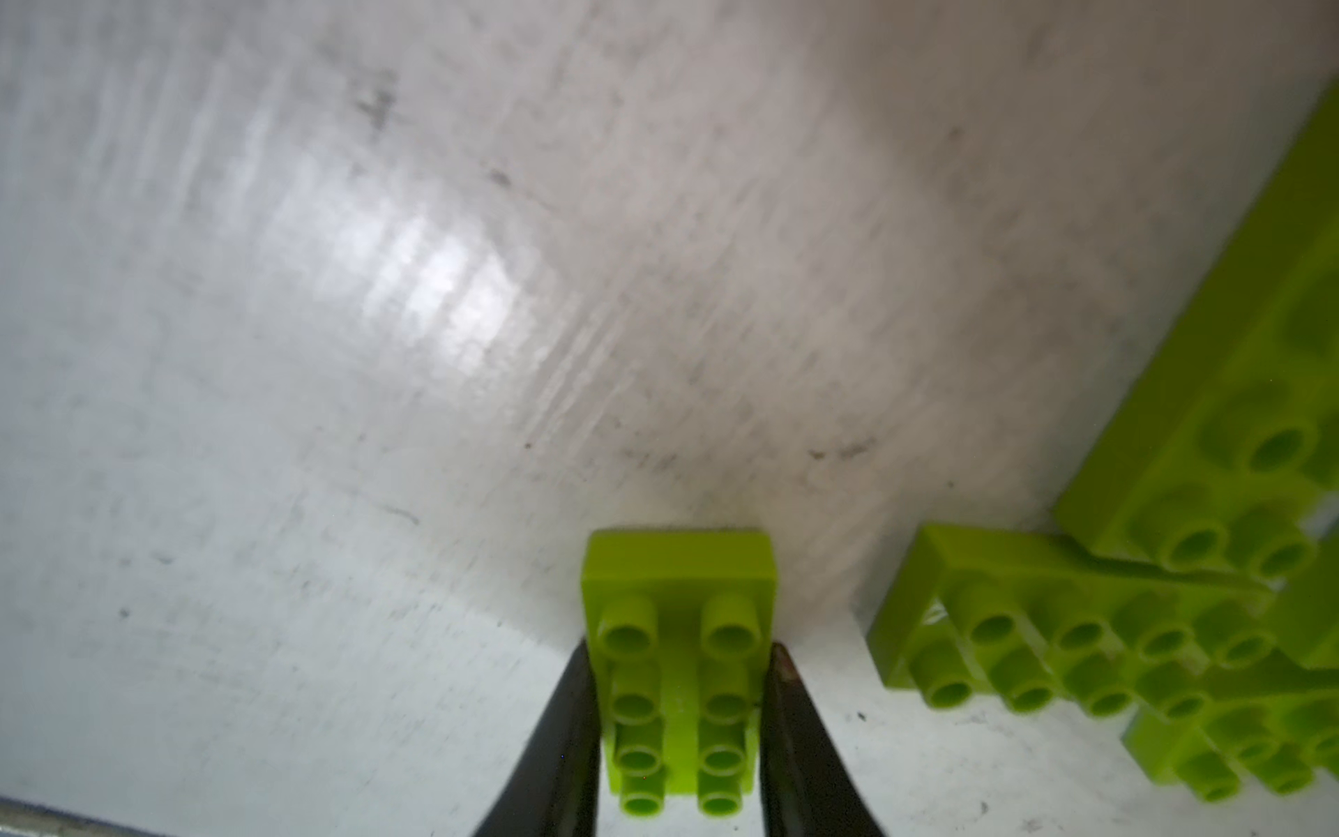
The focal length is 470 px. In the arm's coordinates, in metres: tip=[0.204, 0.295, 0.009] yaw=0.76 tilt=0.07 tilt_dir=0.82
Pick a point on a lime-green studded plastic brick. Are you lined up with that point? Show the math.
Lime-green studded plastic brick: pixel (681, 580)
Where the gripper would land: (675, 680)
Offset right in the image ≈ 0.000 m
Offset up in the image ≈ 0.032 m
Image right, in the arm's axes = (cos(yaw), sin(yaw)) = (cos(0.76), sin(0.76)) = (0.725, 0.689)
Image up, in the arm's axes = (-sin(yaw), cos(yaw)) = (-0.689, 0.725)
Move = offset right · image right + offset up · image up = 0.000 · (0.725, 0.689) + 0.032 · (-0.689, 0.725) = (-0.022, 0.023) m
Target = tip + move = (0.204, 0.295) + (-0.022, 0.023) = (0.182, 0.318) m
Distance to move = √((-0.022)² + 0.023²) = 0.032 m
Lined up (within 0.02 m)? 0.032 ≥ 0.02, so no
